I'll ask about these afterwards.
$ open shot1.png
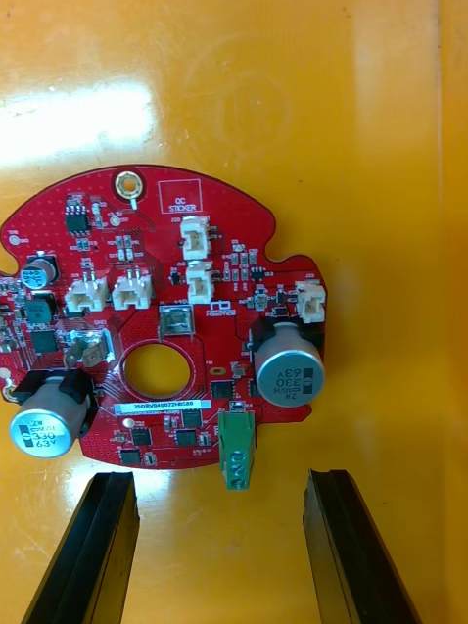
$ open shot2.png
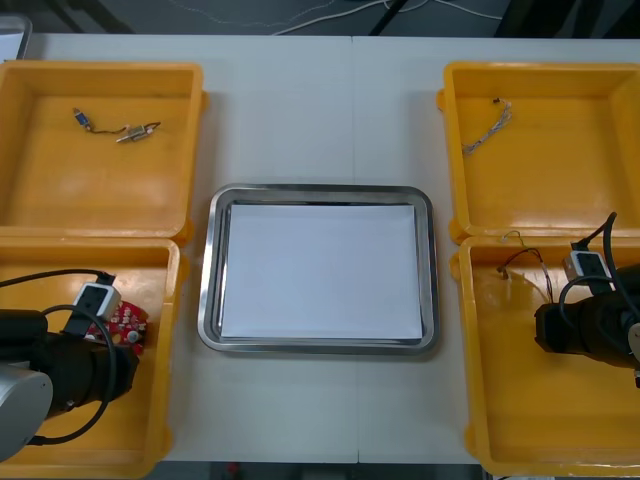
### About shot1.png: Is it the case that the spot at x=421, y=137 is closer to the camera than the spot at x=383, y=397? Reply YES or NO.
YES.

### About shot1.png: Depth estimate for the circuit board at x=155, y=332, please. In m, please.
0.100 m.

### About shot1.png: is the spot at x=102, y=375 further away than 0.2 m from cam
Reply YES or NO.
NO.

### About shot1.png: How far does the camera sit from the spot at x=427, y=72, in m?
0.092 m.

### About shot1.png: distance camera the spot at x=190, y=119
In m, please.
0.094 m.

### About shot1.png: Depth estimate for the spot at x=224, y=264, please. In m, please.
0.093 m.

